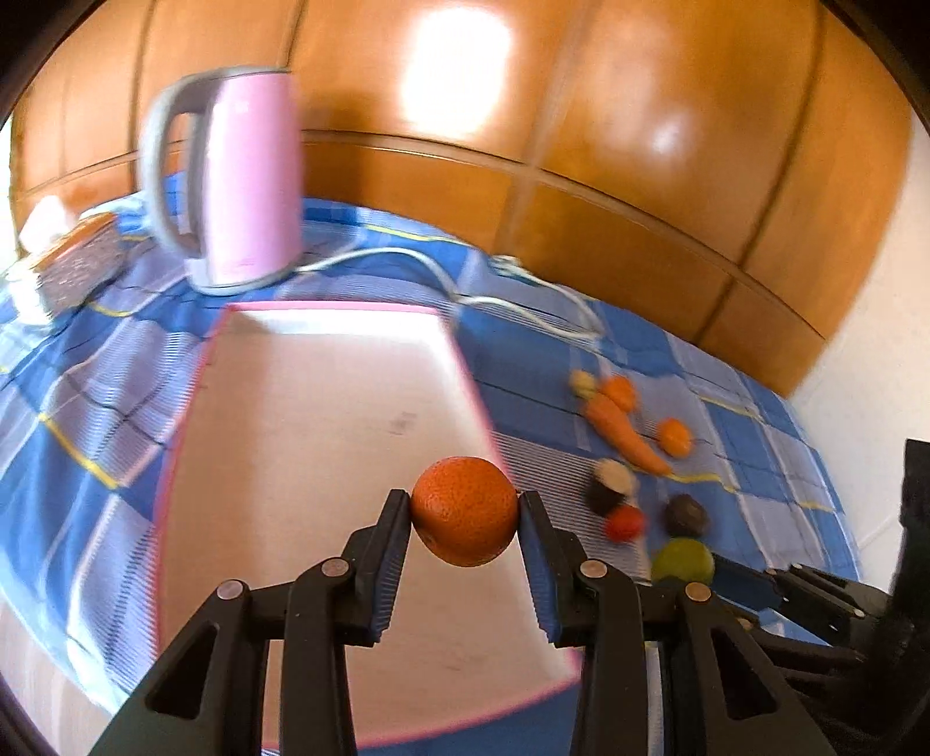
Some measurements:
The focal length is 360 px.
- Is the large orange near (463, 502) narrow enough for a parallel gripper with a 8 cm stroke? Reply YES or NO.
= YES
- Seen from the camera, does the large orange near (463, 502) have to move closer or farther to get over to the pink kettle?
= farther
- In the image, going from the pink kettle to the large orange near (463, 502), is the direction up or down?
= down
